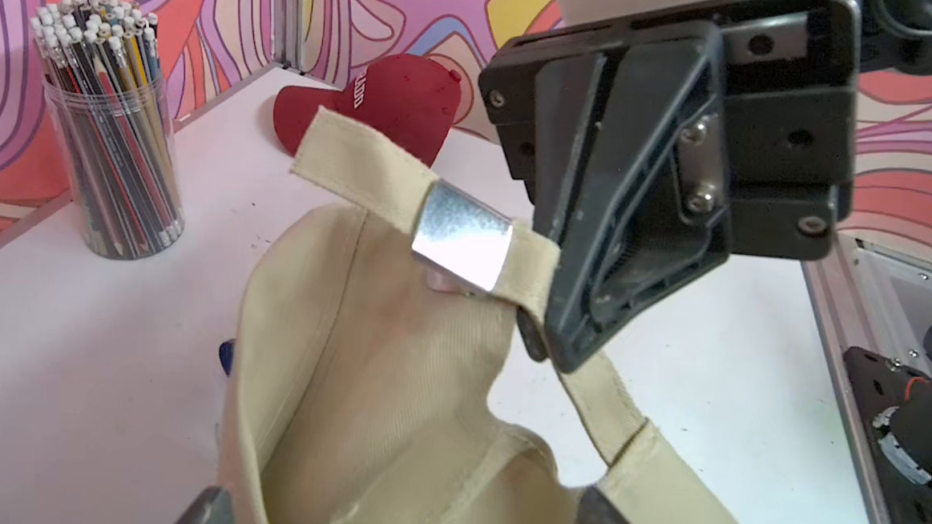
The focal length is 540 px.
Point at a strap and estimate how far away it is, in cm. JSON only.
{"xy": [353, 163], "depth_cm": 11.7}
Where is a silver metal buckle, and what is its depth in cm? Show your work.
Location: (460, 243)
Endpoints: (420, 214), (504, 262)
Size in the image = sqrt((504 - 420)^2 + (262 - 214)^2) = 97 px
Actual size: about 2.2 cm
Distance from the camera = focal length * actual size / size in the image = 540 * 2.2 / 97 = 12.2 cm
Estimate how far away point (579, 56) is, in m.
0.159
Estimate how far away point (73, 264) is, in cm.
46.5
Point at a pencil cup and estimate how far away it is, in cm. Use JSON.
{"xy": [113, 130], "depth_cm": 40.1}
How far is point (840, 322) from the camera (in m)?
0.533
